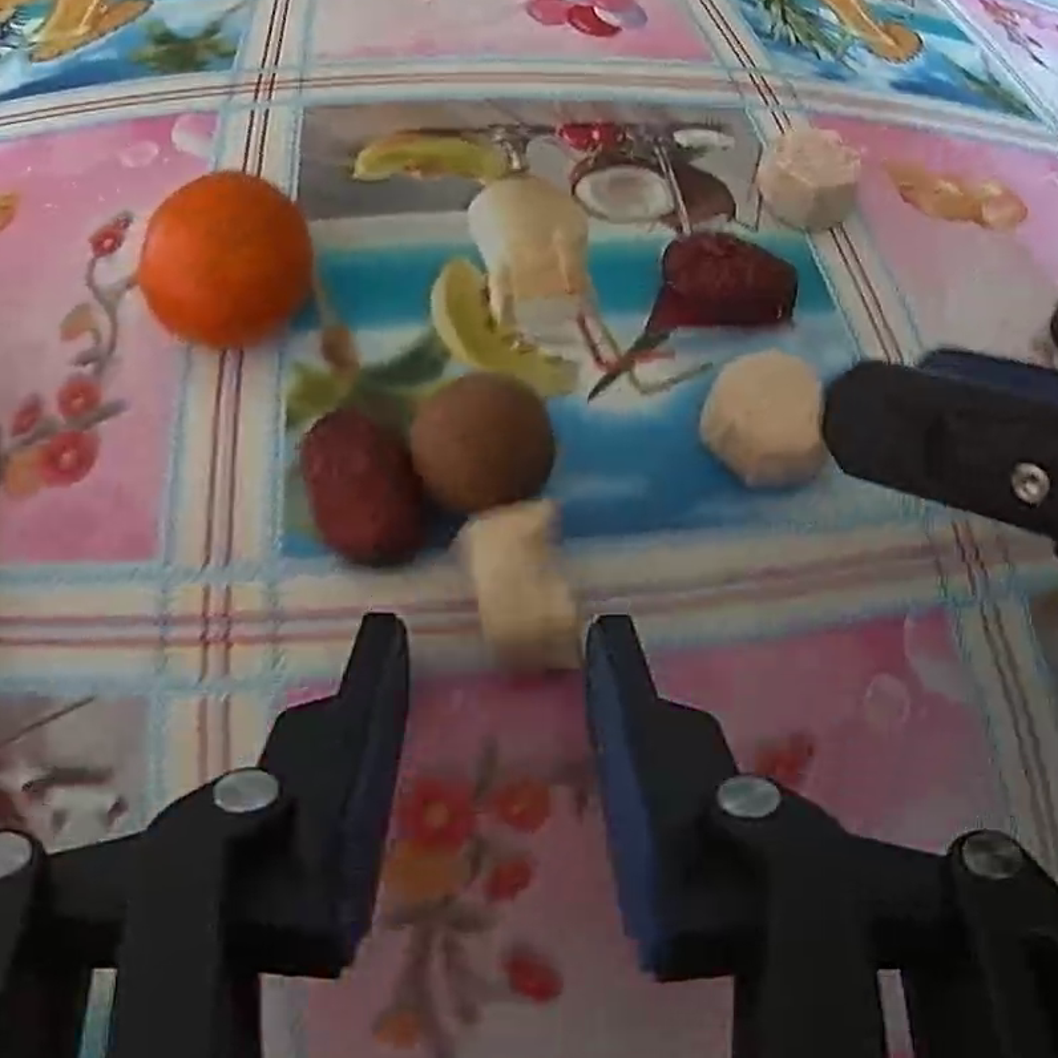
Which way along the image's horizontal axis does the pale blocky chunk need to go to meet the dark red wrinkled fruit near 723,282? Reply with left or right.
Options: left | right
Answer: right
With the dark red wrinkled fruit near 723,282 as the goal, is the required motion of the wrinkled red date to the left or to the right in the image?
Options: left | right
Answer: right
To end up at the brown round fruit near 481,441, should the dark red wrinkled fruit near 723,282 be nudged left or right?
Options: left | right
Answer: left
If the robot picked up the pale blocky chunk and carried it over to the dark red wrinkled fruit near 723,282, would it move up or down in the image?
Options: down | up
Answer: up
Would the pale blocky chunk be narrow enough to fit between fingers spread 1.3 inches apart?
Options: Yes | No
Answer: Yes
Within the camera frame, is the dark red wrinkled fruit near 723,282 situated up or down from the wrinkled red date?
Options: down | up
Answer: up
